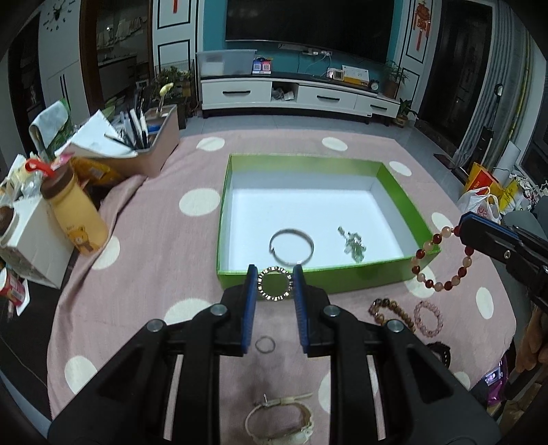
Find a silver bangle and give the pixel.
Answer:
(291, 245)

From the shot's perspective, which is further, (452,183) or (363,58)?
(363,58)

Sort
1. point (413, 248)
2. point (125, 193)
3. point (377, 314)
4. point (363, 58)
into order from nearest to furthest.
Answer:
1. point (377, 314)
2. point (413, 248)
3. point (125, 193)
4. point (363, 58)

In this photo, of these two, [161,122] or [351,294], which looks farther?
[161,122]

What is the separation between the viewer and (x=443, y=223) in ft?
1.163

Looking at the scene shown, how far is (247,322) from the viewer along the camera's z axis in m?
0.076

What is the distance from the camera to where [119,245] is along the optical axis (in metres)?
0.260

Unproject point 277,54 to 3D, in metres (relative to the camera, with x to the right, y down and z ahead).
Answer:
(0.031, -1.544, 1.562)

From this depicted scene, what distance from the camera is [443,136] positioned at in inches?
72.81

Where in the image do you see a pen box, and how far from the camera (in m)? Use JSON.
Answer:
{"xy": [153, 140], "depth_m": 0.365}

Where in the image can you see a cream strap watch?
(281,421)

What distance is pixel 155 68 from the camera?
4.552ft

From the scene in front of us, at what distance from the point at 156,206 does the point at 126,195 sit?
7.0 cm

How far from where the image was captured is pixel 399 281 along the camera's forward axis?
25.9 cm

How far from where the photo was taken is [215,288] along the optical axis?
0.790 feet

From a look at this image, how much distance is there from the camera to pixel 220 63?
1339 millimetres

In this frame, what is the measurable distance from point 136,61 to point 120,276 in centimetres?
395.7

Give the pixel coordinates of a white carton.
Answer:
(34,240)

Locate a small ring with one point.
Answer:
(264,344)

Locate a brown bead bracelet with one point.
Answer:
(392,307)

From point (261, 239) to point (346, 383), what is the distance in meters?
0.254

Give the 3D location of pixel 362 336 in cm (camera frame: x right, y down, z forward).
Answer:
(3.2, 4.3, 6.2)

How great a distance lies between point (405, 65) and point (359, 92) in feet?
3.108
